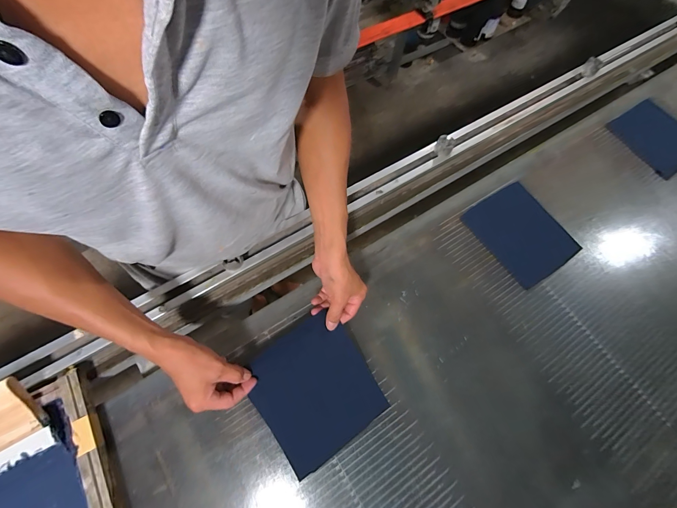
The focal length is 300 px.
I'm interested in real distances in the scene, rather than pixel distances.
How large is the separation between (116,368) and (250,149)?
451 millimetres

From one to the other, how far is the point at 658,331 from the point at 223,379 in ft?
2.550

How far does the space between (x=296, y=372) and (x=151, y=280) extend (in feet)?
0.991

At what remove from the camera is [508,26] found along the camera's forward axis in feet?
5.434

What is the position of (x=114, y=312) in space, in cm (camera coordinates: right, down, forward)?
(-27.8, 7.3, 37.4)

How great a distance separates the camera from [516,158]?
0.703m

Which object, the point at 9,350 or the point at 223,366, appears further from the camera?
the point at 9,350

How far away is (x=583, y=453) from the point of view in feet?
1.633

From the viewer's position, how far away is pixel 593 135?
728 mm

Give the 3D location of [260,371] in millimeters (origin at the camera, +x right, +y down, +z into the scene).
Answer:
(-129, 195, 501)

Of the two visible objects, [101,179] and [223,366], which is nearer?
[101,179]

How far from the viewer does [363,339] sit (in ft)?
1.795

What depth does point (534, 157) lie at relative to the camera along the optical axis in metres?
0.705

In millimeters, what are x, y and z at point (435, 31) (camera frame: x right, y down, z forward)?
(546, -1255, 1710)

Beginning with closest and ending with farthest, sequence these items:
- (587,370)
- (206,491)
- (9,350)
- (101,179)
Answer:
(101,179) → (206,491) → (587,370) → (9,350)

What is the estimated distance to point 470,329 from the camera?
55.7 cm

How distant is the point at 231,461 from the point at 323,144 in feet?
1.636

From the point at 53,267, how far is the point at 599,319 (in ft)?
2.819

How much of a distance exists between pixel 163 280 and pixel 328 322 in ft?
1.015

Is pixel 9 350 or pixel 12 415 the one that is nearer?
pixel 12 415

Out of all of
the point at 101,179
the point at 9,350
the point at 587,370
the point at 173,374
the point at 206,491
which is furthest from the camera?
the point at 9,350

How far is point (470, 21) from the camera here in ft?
5.084

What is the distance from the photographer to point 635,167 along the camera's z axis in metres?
0.730
